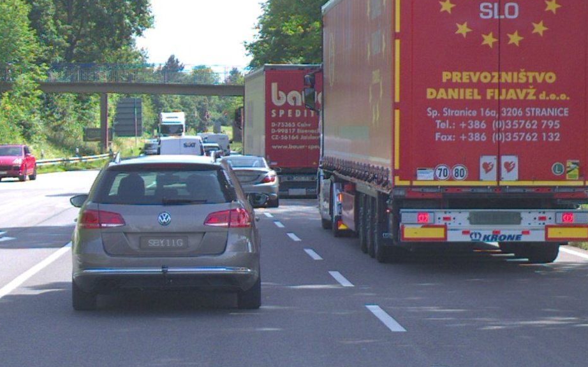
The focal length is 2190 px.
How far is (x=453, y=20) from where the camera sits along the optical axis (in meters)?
25.7

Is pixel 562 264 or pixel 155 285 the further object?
pixel 562 264

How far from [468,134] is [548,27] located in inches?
62.1

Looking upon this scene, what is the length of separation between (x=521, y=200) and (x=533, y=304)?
27.2ft

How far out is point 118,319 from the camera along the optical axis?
63.6ft

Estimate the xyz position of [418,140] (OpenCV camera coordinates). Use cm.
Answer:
(147, -50, 2579)

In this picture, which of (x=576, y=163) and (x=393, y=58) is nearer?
(x=576, y=163)

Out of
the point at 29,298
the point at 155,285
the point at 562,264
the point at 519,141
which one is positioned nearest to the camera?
the point at 155,285

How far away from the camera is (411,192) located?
2623cm

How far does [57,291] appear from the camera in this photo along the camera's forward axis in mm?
23260

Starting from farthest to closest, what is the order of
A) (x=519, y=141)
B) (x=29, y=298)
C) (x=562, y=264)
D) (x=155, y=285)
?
1. (x=562, y=264)
2. (x=519, y=141)
3. (x=29, y=298)
4. (x=155, y=285)

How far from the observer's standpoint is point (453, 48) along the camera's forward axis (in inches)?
1013

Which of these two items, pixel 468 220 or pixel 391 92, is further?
pixel 391 92

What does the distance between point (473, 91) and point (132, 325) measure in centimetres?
820

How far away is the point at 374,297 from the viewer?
22162 millimetres

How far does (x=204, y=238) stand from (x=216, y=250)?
143 millimetres

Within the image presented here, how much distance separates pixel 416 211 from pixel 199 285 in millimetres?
7148

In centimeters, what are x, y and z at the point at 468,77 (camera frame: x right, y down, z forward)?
(205, -124, 2573)

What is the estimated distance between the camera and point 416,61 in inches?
999

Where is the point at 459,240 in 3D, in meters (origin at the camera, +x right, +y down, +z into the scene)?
(1.96, 0.67, 25.98)

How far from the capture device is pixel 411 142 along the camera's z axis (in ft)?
84.8

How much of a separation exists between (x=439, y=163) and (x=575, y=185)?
1.62 meters

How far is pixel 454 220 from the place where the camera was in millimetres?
25797
